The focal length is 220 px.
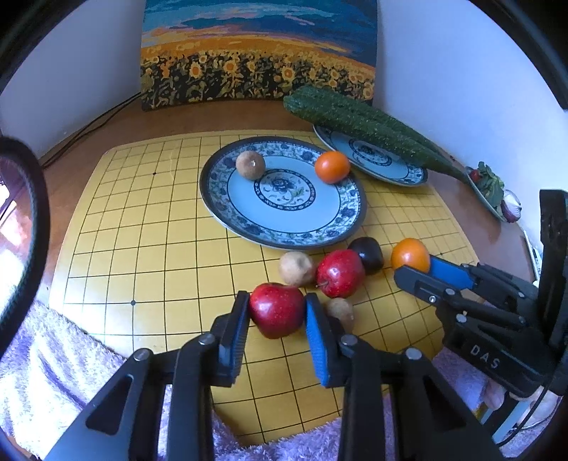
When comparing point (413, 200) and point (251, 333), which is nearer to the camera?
point (251, 333)

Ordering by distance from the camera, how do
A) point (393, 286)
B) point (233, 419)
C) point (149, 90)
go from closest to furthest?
point (233, 419) < point (393, 286) < point (149, 90)

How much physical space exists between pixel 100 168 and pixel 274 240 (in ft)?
0.75

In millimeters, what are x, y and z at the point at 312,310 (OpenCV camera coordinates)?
(18, 33, 100)

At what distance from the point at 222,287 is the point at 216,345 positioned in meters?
0.06

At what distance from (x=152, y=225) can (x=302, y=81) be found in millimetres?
382

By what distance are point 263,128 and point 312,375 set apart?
288mm

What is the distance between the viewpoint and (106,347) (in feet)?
0.31

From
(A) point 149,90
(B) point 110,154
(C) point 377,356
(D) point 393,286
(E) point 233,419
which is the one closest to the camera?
(C) point 377,356

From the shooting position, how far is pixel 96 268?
0.408 feet

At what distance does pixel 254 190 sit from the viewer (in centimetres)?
18.4

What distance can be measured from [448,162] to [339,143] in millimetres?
172

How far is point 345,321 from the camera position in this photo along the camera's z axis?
11.2cm

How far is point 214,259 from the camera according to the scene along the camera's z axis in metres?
0.15

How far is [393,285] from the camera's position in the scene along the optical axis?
0.15m

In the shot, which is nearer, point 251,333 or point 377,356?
point 377,356

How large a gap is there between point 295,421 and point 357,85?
1.809ft

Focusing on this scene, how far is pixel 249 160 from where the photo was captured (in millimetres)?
173

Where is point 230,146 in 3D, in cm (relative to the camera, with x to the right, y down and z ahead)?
(-4.5, -9.6, 20.3)

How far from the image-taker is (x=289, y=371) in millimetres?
112

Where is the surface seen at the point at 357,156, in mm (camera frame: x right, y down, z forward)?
(106, -110, 249)

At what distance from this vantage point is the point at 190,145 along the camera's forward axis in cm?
22.2

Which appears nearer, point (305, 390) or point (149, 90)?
point (305, 390)
